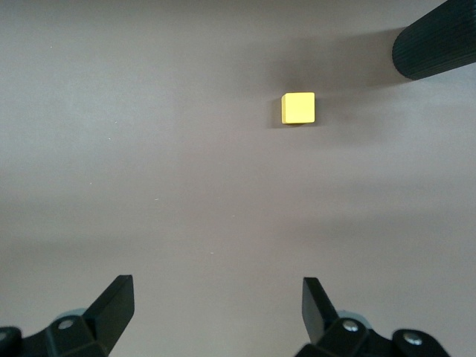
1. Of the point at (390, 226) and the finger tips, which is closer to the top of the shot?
the point at (390, 226)
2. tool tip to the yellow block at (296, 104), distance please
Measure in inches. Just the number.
15.1
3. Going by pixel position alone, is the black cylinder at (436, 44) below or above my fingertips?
above
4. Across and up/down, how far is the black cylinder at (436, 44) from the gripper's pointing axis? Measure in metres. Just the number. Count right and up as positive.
(0.288, 0.219)
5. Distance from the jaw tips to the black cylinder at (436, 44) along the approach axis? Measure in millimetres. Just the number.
259
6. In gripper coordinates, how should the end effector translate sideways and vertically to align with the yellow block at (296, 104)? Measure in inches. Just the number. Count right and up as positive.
(4.3, 5.8)
